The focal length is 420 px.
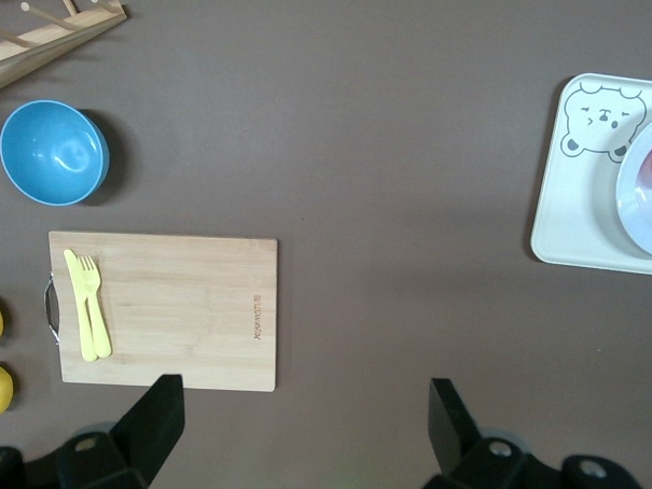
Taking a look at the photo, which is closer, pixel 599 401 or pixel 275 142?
pixel 275 142

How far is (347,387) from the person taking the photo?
0.655 m

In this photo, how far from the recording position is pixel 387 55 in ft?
1.854

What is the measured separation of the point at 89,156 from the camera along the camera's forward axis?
0.580 meters

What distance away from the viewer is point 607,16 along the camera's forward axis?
1.809 feet

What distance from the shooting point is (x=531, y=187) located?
595mm

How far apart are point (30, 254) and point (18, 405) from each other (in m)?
0.250

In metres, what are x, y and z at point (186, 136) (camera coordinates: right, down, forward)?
(-0.195, -0.152, 0.589)

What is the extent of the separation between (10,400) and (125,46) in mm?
560

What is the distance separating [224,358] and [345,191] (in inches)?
12.25

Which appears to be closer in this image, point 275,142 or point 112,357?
point 275,142

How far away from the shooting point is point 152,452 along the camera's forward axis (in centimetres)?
12.6

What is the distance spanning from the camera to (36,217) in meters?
0.613

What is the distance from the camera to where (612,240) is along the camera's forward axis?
60.3cm

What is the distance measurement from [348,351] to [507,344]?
9.65 inches

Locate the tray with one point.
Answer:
(578, 212)

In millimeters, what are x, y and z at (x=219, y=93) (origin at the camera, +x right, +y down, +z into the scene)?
(-147, -209, 578)
